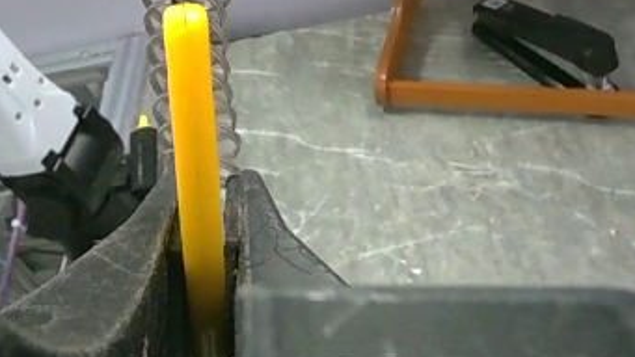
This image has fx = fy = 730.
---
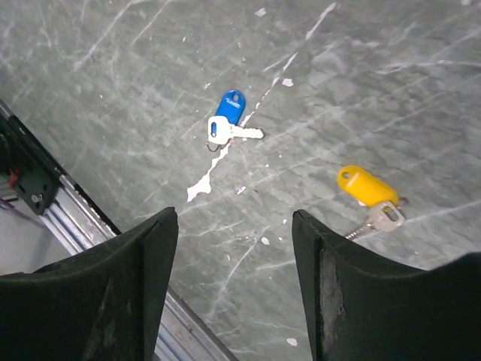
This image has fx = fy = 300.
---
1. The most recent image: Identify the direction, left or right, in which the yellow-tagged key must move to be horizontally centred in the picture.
left
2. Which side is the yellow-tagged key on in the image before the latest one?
left
